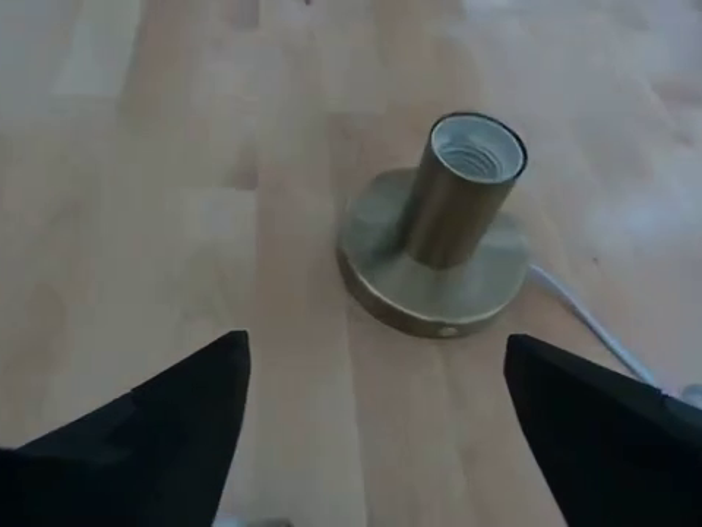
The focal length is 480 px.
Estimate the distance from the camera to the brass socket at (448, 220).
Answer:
about 21 cm
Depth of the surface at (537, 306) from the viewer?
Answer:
about 25 cm
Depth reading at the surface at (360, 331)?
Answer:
about 23 cm
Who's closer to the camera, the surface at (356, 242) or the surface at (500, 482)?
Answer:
the surface at (500, 482)
